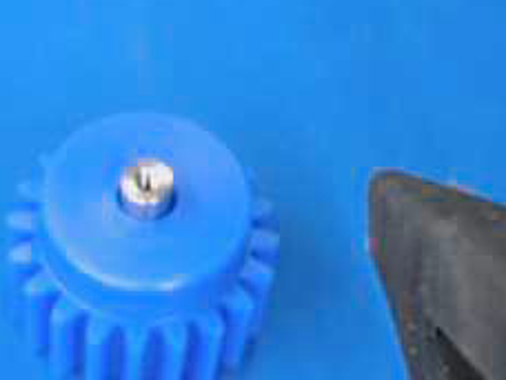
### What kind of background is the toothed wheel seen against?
It is seen against a plain blue surface.

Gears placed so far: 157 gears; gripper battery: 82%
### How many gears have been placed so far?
157 gears

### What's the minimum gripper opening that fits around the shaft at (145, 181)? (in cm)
1.3 centimeters

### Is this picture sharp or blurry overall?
Blurry

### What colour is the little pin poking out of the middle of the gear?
The pin is a shiny silver colour.

